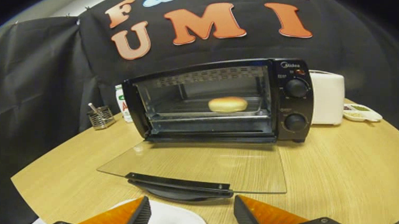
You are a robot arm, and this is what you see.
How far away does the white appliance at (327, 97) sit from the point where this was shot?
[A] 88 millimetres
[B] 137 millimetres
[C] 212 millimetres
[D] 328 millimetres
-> D
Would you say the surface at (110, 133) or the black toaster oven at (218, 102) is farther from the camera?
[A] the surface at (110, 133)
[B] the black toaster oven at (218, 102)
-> A
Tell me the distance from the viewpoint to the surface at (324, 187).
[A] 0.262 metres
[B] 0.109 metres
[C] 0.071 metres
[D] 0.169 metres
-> D
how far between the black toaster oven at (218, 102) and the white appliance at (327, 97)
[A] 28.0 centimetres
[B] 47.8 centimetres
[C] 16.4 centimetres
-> A
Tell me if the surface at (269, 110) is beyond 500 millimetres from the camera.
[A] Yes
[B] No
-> B
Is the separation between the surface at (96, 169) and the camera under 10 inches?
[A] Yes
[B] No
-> B
